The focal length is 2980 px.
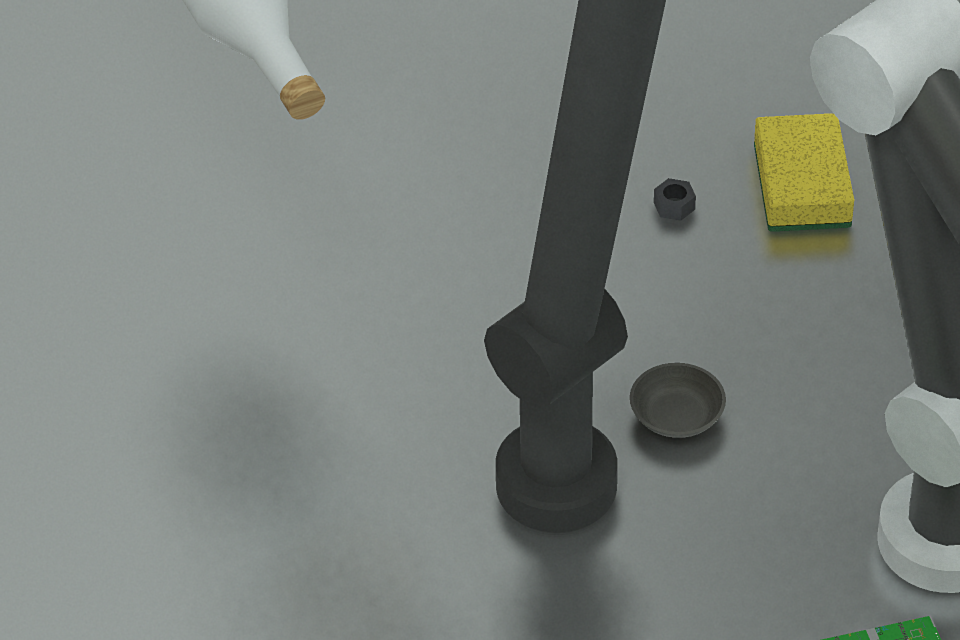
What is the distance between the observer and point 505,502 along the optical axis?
2345 mm

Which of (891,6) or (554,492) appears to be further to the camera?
(554,492)

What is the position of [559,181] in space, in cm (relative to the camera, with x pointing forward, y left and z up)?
(206.4, -5.5, 9.6)

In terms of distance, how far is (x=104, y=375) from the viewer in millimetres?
2466

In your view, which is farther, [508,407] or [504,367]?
[508,407]

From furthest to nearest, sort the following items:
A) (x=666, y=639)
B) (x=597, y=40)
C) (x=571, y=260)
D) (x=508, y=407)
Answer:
(x=508, y=407) > (x=666, y=639) > (x=571, y=260) > (x=597, y=40)

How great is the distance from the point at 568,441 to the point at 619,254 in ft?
0.994

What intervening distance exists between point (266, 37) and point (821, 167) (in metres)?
0.554

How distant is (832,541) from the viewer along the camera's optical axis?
2330 millimetres

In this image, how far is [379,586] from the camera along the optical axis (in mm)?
2309

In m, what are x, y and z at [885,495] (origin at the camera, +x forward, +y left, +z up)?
(2.320, -0.316, -0.137)

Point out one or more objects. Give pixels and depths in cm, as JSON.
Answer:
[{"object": "nut", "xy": [678, 192], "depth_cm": 258.7}, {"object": "sponge", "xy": [803, 172], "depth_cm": 256.4}]

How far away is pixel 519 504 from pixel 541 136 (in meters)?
0.446

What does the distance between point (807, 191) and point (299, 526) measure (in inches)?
21.28

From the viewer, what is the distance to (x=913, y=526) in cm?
229.2

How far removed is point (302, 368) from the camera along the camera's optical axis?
2.466 metres

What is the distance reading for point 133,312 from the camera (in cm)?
251.4

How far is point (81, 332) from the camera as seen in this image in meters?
2.500
